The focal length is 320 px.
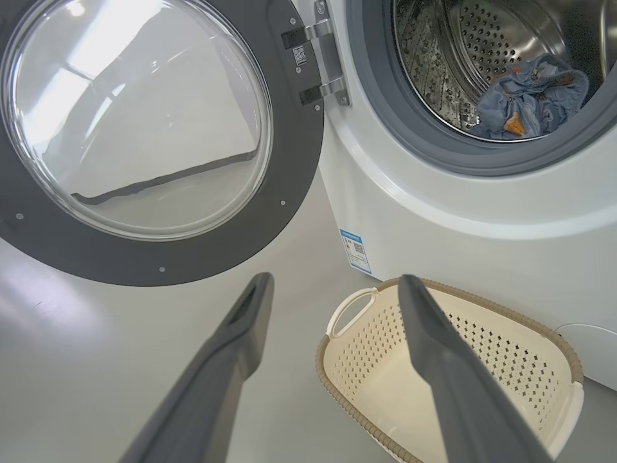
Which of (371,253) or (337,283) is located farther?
(337,283)

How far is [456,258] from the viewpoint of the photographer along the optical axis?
1.479 ft

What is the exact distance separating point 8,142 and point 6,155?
1.4cm

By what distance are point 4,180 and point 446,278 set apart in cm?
58.3

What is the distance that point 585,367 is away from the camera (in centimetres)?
38.4

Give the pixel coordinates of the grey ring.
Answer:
(391, 123)

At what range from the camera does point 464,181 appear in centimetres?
39.0

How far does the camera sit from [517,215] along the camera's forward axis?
0.357 m

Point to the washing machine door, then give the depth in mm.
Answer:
[134,123], 345 mm

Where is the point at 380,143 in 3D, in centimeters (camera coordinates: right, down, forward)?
(10.7, -13.1, 46.0)

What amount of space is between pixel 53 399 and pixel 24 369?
18.9 centimetres

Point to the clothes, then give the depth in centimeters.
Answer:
(525, 97), 41.4 centimeters

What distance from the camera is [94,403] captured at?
2.075ft

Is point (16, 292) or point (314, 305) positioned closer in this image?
point (314, 305)

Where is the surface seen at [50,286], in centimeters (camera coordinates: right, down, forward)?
(-87.9, 18.8, 109.5)

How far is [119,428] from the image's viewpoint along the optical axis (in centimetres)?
56.7

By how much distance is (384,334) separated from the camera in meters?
0.503

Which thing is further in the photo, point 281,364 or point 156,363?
point 156,363

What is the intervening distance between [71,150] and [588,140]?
50.3 cm

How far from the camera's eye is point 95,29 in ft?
1.004
